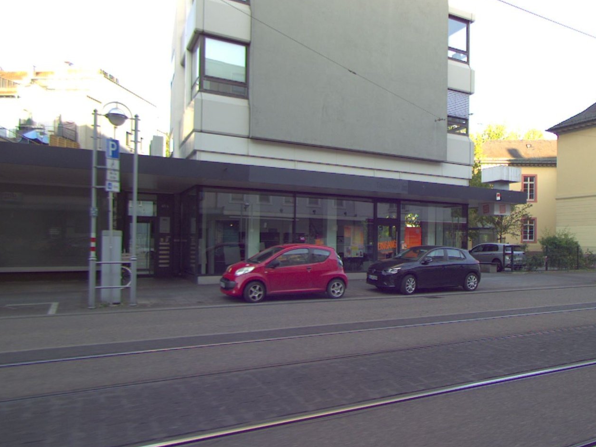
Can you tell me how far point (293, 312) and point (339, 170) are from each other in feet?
30.4

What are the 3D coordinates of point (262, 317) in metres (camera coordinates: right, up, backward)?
(-0.67, -1.76, -9.34)

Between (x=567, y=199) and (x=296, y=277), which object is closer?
(x=296, y=277)

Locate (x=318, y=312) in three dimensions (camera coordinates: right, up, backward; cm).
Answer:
(44, -179, -985)

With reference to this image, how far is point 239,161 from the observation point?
55.0 ft

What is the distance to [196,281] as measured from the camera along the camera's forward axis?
15955 mm

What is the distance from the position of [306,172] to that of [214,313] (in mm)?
6840

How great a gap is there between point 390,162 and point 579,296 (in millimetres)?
9155

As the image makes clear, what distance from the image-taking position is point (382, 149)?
18.7 metres

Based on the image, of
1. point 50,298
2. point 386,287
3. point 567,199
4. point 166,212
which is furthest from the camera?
point 567,199

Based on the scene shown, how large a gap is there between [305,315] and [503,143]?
140ft

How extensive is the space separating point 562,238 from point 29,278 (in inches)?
946

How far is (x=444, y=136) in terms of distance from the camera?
20.2 meters

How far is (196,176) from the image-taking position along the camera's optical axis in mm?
14871

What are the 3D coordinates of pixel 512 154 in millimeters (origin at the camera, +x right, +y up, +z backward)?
(20794, 6415, -43425)

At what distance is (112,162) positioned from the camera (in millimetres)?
11347

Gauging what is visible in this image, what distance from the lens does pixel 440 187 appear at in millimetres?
17723

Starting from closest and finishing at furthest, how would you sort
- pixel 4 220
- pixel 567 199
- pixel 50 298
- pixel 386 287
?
pixel 50 298
pixel 386 287
pixel 4 220
pixel 567 199

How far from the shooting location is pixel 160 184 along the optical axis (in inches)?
755

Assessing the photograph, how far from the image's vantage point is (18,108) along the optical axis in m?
43.0

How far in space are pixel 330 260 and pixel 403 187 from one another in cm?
549

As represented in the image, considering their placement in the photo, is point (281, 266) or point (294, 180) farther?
point (294, 180)

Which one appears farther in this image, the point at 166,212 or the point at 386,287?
the point at 166,212
